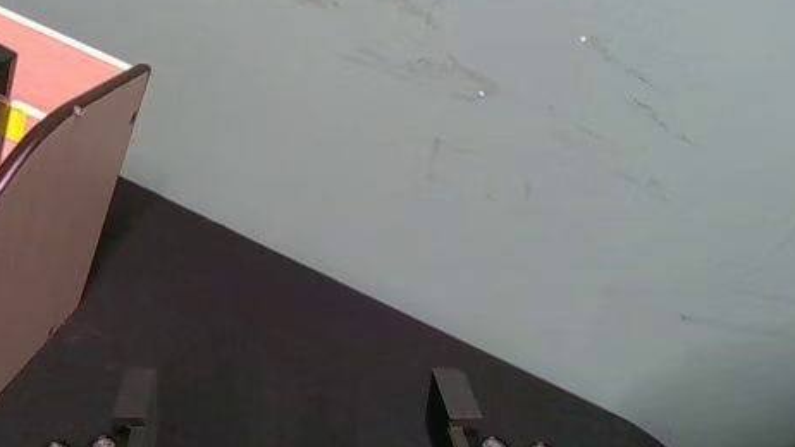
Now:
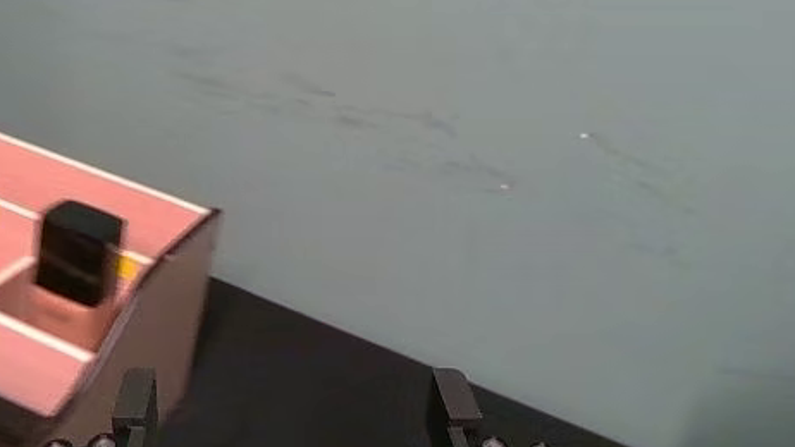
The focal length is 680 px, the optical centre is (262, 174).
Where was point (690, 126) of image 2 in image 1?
[707, 38]
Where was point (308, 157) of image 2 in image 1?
[253, 38]
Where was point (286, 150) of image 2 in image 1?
[226, 27]
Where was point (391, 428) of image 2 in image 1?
[327, 364]
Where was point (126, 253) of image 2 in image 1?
[14, 104]
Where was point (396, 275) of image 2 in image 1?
[341, 190]
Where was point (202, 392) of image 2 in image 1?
[100, 308]
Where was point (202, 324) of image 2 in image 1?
[104, 227]
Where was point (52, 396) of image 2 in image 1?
out of view
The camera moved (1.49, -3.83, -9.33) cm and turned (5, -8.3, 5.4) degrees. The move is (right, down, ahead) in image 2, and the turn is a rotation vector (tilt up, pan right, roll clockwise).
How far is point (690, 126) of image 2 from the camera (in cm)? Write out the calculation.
Same point in image 1: (707, 38)
Lens distortion: small
Corrected for the turn = (707, 38) rotated by (-5, 8.3, -5.4) degrees = (839, 37)
Disparity in x = 839 - 690 = 149 px
Pixels from centre = 839 - 262 = 577 px
Depth = (focal length × move right - pixels from centre × move ahead) / disparity = (680 × 1.49 - 577 × (-9.33)) / 149 = (1013.2 - (-5383.41)) / 149 = 6396.61 / 149 = 42.9 cm
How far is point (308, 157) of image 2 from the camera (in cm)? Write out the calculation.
Same point in image 1: (253, 38)
Lens distortion: small
Corrected for the turn = (253, 38) rotated by (-5, 8.3, -5.4) degrees = (341, 95)
Disparity in y = 95 - 157 = -62 px
Pixels from centre = 95 - 174 = -79 px
Depth = (focal length × move down - pixels from centre × move ahead) / disparity = (680 × (-3.83) - (-79) × (-9.33)) / (-62) = (-2604.4 - 737.07) / (-62) = -3341.47 / (-62) = 53.9 cm
